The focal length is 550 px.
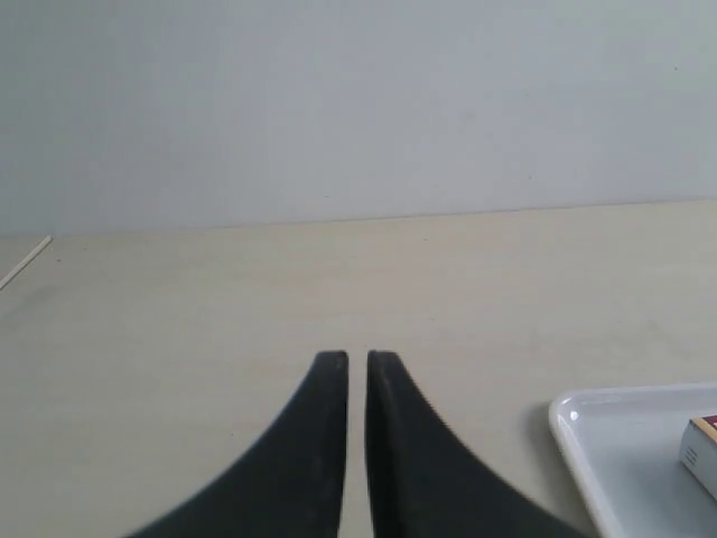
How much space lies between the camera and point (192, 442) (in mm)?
381

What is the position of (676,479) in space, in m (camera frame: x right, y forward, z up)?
(0.189, 0.329, -0.139)

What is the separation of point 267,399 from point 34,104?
0.463 metres

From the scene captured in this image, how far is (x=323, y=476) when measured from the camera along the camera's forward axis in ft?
0.233

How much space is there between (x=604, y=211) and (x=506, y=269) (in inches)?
7.73

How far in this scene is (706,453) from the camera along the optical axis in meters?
0.315

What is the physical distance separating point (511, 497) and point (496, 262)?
0.524 meters

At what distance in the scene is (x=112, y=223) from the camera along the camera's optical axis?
2.333ft

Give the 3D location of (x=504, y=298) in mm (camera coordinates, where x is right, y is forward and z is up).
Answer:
(138, 513, -51)

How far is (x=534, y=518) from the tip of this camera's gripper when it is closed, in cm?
6.0

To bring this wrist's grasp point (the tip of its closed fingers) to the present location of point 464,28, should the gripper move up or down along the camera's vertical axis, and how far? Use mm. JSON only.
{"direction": "up", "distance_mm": 269}

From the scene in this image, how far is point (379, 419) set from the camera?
92mm

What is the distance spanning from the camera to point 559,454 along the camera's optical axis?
1.150ft

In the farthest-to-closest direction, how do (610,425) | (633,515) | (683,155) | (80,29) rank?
1. (683,155)
2. (80,29)
3. (610,425)
4. (633,515)

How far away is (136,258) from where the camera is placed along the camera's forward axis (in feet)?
2.102

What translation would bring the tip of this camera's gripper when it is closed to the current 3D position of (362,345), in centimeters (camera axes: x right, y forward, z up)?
(0.3, 34.5, -5.4)

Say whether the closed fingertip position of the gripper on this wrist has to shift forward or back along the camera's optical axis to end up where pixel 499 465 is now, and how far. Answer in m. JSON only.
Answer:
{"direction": "forward", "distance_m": 0.226}

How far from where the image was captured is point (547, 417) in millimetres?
378

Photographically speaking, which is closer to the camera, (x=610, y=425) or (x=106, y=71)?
(x=610, y=425)

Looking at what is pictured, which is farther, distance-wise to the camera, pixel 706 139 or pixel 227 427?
pixel 706 139

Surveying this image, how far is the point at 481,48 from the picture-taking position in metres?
0.622

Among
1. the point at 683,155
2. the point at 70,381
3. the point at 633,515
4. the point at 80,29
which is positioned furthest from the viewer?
the point at 683,155

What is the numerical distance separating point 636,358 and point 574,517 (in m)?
0.160

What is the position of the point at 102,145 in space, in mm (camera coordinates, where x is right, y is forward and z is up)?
(-302, 661, 118)

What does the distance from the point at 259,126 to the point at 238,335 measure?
0.909 ft

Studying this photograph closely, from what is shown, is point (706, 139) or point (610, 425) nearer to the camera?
point (610, 425)

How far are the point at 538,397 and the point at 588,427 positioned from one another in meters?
0.038
